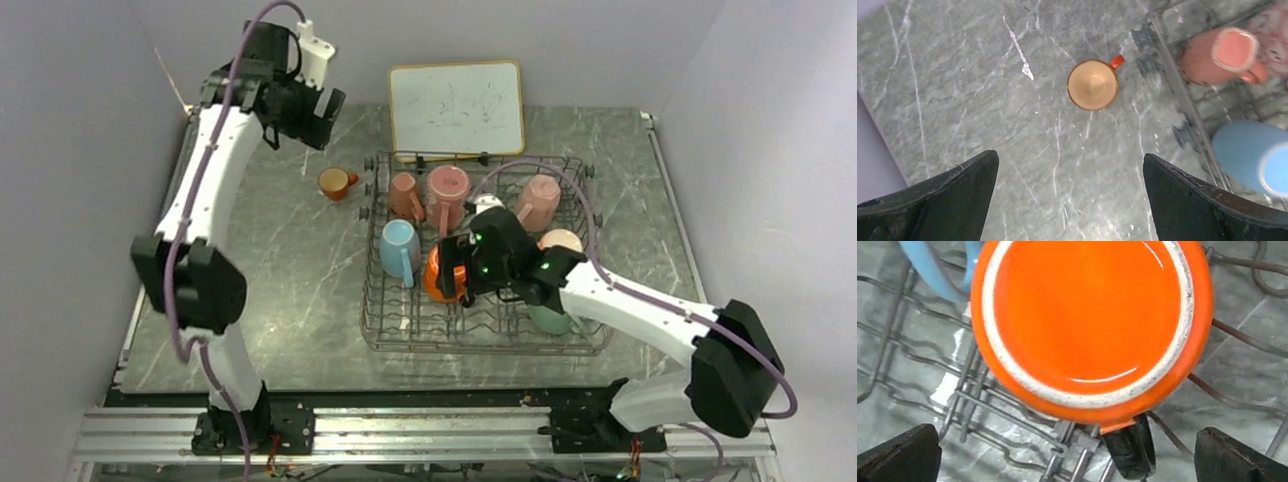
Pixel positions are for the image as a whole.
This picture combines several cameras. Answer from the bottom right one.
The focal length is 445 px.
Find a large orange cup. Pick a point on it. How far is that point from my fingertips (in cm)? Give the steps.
Where the fingertips would meet: at (1073, 432), depth ≈ 14.9 cm
Large orange cup: at (1089, 299), depth ≈ 14.8 cm
Forward = object depth - fingertip depth = 14.8 - 14.9 = -0.1 cm
Right of the fingertips ≈ 0.5 cm
Down from the fingertips ≈ -4.4 cm
Distance = √(forward² + right² + down²) = √((-0.1)² + 0.5² + (-4.4)²) = 4.4 cm
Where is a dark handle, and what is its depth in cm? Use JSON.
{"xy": [1131, 449], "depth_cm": 16.9}
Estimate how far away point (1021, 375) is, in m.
0.15
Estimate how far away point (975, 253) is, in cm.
22.5
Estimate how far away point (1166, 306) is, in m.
0.14
